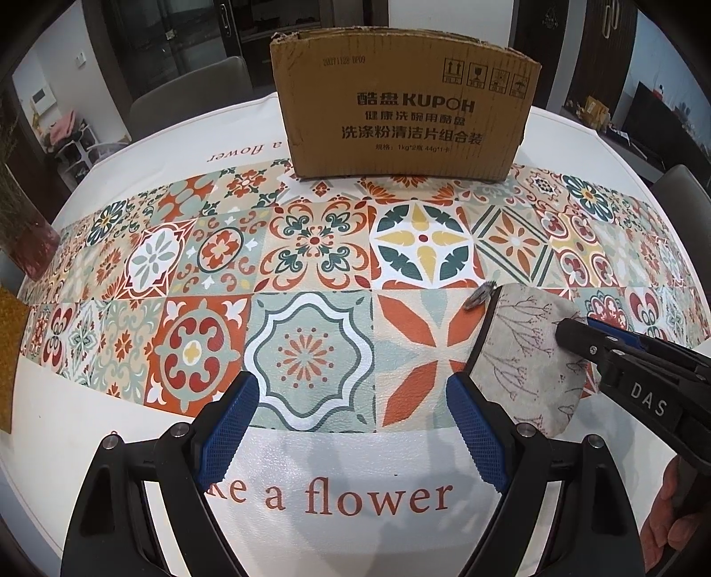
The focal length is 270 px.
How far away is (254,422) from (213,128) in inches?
19.66

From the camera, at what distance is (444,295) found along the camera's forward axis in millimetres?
193

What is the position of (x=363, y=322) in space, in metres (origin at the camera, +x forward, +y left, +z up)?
(0.186, -0.007, -0.014)

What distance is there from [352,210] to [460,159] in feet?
0.41

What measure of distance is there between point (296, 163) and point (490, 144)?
0.19 meters

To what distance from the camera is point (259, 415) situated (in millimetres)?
160

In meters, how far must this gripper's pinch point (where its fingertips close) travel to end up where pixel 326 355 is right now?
0.05

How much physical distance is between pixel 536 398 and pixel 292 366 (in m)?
0.17

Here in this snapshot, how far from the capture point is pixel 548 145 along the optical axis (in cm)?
31.5

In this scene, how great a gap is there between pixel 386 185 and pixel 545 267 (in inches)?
6.77

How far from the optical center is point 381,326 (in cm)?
18.4

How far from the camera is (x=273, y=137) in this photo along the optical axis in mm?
327

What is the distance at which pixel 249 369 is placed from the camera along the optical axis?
0.17m

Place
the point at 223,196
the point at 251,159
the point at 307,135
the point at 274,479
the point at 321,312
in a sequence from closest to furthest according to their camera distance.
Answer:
the point at 274,479, the point at 321,312, the point at 307,135, the point at 223,196, the point at 251,159

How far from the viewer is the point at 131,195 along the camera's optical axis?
308 millimetres

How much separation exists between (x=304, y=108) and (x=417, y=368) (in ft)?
0.73

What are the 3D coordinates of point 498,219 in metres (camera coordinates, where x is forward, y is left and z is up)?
(0.228, -0.141, 0.080)

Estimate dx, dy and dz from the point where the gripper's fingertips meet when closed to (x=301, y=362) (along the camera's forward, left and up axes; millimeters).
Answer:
(45, 33, -5)

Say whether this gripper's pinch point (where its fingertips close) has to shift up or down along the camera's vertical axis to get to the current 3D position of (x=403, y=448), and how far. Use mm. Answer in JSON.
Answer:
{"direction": "down", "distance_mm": 54}

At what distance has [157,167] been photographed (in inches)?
13.36

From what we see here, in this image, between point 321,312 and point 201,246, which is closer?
point 321,312

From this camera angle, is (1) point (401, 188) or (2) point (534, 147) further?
(2) point (534, 147)

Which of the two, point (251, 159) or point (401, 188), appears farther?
point (251, 159)

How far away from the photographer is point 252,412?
105mm

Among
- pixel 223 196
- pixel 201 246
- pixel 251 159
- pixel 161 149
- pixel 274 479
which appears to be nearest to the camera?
pixel 274 479

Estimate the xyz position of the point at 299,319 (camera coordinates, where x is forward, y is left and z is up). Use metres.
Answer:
(0.190, 0.038, -0.012)

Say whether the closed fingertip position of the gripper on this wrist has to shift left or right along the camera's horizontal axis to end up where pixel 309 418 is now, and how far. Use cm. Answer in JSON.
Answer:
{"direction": "left", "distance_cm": 2.6}
